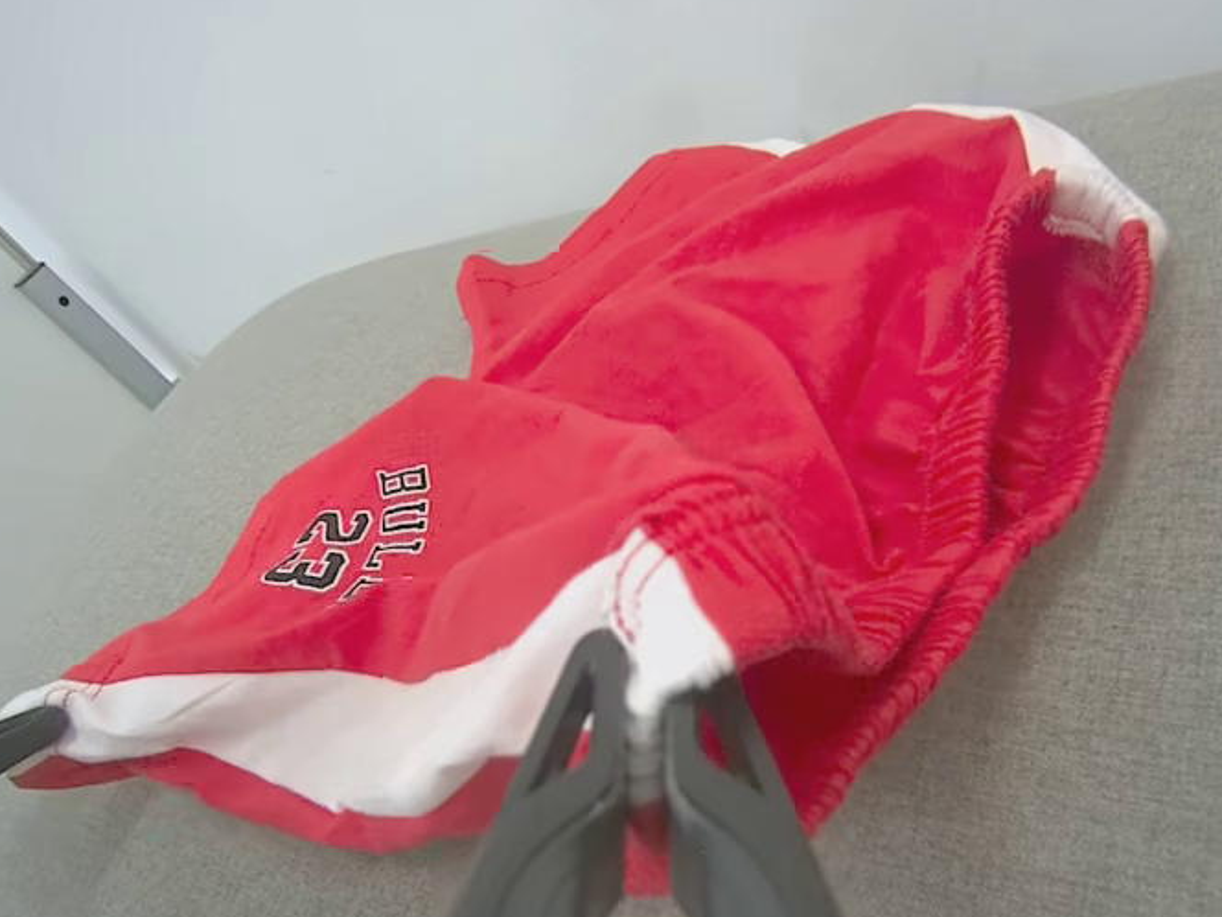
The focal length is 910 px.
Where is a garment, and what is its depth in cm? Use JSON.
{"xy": [893, 380], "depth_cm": 21.7}
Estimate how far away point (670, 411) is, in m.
0.24
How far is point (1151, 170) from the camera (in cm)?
25.3
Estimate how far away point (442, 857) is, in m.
0.21
